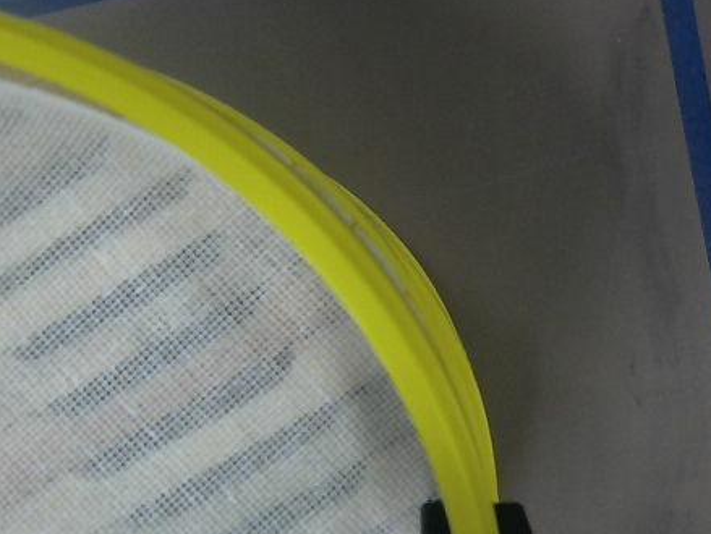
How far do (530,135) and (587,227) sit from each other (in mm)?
35

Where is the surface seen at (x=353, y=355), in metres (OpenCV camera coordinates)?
(0.000, 0.018, 0.151)

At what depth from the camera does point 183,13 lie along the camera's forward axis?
0.244 metres

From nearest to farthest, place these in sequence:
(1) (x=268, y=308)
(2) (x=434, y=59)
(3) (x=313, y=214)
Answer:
(3) (x=313, y=214) → (1) (x=268, y=308) → (2) (x=434, y=59)

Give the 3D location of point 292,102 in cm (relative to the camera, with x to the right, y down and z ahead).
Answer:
(-2.0, -5.3, 24.3)

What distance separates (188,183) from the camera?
0.147 m

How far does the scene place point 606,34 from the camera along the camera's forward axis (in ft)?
0.759

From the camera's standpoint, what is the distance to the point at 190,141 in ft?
0.391

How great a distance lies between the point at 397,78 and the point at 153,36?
0.079 meters

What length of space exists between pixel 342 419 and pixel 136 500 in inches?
1.93

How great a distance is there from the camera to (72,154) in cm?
14.7

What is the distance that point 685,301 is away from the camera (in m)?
0.235

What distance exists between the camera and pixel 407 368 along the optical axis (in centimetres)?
11.9

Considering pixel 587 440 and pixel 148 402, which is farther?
pixel 587 440

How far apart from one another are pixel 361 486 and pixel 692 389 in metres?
0.136

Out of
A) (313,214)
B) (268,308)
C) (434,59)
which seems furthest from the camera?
(434,59)

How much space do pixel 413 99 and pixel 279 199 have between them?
0.433ft

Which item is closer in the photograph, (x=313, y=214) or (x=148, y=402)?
(x=313, y=214)

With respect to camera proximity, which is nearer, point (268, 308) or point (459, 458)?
point (459, 458)

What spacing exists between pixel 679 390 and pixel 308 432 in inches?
5.57

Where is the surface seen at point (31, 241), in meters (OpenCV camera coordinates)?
(-0.064, -0.005, 0.155)

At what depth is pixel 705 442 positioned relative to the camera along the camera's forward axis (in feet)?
0.781

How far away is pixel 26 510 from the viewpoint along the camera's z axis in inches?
6.66
